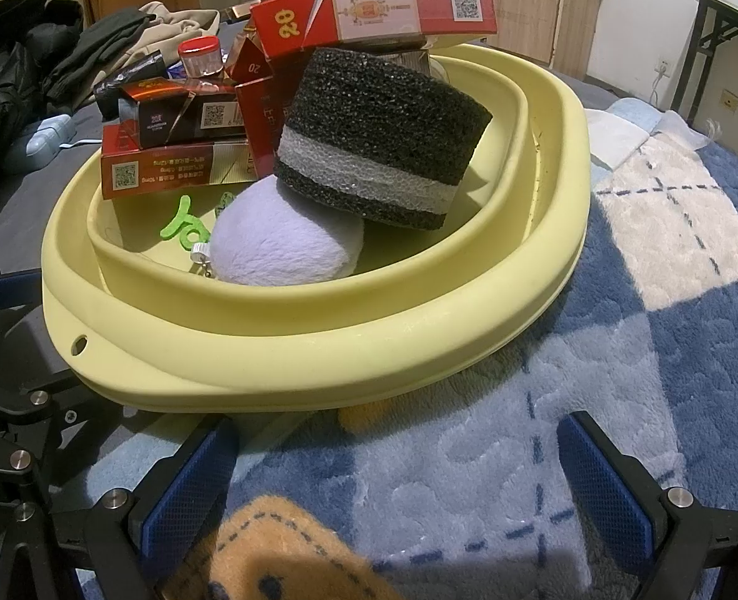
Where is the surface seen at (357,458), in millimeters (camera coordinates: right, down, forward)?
(-4, 44, 101)

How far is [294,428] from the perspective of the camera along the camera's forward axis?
0.352ft

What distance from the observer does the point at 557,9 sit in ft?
3.639

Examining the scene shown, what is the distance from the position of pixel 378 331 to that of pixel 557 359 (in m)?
0.065

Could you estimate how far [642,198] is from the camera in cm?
14.9

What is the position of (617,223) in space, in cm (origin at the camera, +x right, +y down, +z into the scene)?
(10.9, -3.5, 14.1)

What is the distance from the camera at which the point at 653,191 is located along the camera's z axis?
0.498ft

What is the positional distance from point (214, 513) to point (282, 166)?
4.31 inches

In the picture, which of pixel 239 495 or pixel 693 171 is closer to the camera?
pixel 239 495

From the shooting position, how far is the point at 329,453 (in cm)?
10.2

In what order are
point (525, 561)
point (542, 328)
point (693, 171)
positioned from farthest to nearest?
point (693, 171) > point (542, 328) > point (525, 561)

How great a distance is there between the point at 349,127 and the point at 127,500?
0.113 metres

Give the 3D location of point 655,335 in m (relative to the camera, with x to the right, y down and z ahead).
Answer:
(0.101, 0.012, 0.108)

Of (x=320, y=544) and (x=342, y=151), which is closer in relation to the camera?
(x=320, y=544)

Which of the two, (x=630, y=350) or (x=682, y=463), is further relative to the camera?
(x=630, y=350)

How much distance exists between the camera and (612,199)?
0.150 m

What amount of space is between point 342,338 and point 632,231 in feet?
0.454

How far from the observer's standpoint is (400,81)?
0.310ft

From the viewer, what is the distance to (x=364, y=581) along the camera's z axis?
80 mm

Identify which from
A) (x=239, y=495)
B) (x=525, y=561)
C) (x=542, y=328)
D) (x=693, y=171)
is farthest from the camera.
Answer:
(x=693, y=171)

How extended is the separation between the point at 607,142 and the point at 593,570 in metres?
0.214

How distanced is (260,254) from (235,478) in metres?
0.069

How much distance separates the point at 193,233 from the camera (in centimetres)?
16.2
